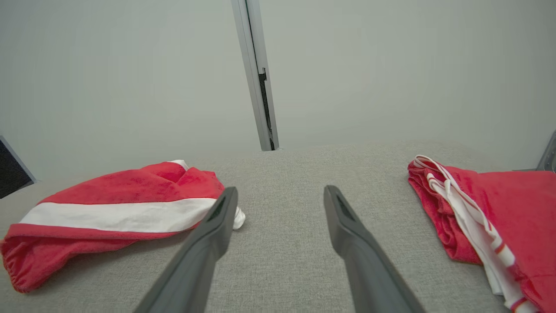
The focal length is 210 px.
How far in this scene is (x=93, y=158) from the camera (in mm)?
746

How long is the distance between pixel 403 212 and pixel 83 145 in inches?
37.68

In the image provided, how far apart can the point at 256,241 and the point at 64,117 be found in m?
0.840

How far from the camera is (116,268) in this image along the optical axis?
22.0 cm

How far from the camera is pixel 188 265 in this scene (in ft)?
0.212

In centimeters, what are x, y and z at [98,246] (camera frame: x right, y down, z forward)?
(-18.3, 9.3, 21.3)

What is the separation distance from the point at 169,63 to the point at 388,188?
617 mm

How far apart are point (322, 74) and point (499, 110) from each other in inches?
21.05

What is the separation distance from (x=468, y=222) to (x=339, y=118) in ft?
1.624

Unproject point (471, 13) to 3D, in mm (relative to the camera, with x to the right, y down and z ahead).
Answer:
(480, -353, 499)

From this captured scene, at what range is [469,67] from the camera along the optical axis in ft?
1.817

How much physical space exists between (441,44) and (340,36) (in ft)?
0.854

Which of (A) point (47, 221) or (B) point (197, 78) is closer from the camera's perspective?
(A) point (47, 221)

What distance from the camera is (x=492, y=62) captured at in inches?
21.36

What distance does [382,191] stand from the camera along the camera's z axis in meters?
0.274

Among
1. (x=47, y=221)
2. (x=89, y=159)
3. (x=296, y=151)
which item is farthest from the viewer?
(x=89, y=159)

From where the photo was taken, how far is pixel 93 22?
0.536 m

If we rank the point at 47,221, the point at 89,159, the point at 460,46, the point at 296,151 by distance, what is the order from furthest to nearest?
the point at 89,159
the point at 460,46
the point at 296,151
the point at 47,221

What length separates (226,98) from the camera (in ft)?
2.076

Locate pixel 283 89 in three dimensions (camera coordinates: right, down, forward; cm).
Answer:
(1.8, -19.5, 62.4)

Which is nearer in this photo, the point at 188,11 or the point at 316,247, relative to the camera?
the point at 316,247

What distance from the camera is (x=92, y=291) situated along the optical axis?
0.203 m

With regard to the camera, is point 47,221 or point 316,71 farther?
point 316,71
